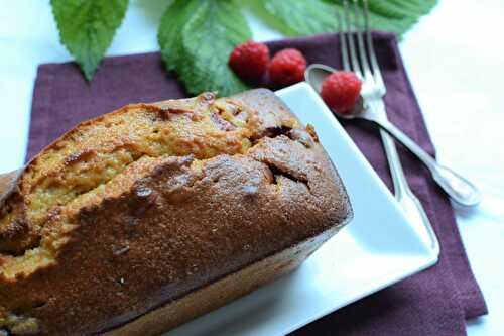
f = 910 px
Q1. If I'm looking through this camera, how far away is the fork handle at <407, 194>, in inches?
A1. 21.7 inches.

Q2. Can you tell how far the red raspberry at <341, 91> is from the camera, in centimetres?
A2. 58.0 centimetres.

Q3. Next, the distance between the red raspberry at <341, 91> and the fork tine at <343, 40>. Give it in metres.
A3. 0.058 metres.

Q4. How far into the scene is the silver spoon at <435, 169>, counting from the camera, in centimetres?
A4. 56.7 centimetres.

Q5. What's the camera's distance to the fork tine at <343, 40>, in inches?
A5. 24.5 inches.

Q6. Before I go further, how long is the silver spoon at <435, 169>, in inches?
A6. 5.3 inches.

